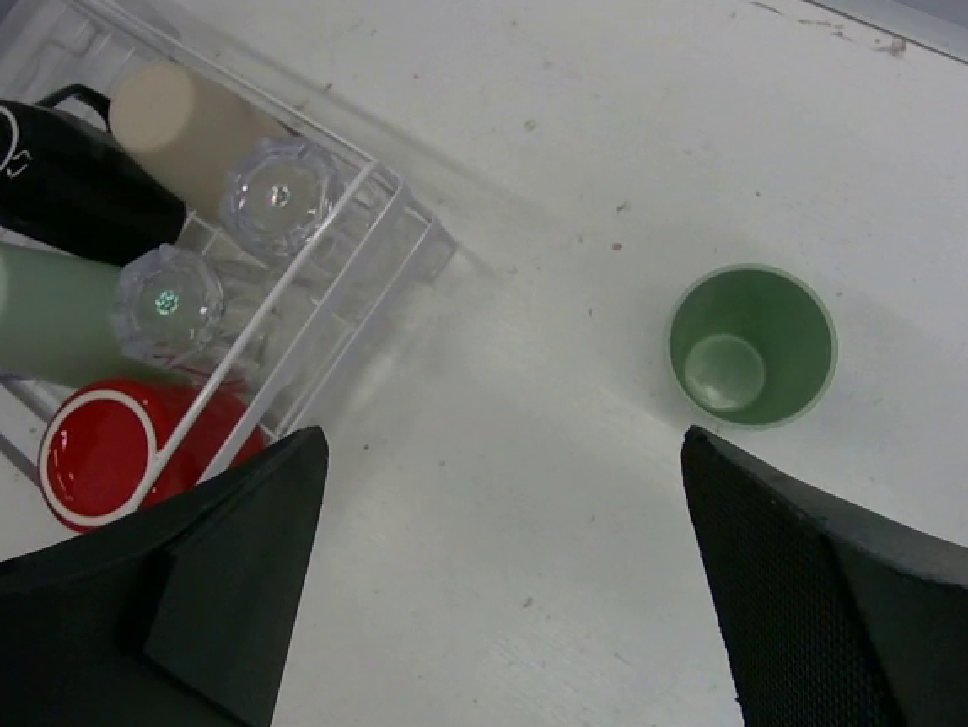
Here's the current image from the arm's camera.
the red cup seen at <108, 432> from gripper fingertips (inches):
11.2
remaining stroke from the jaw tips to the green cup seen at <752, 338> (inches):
6.8
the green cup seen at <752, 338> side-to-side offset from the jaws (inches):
right by 5.8
